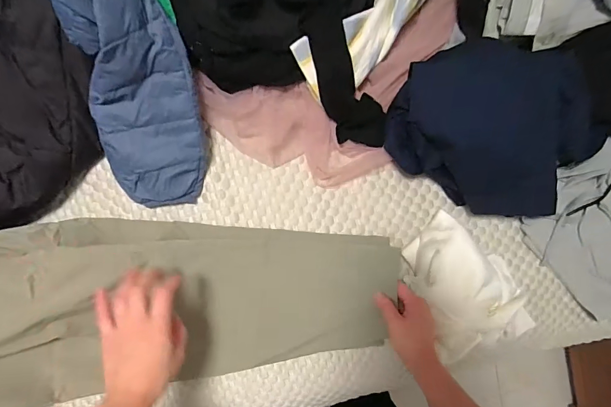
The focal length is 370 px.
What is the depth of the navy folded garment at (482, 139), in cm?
52.9
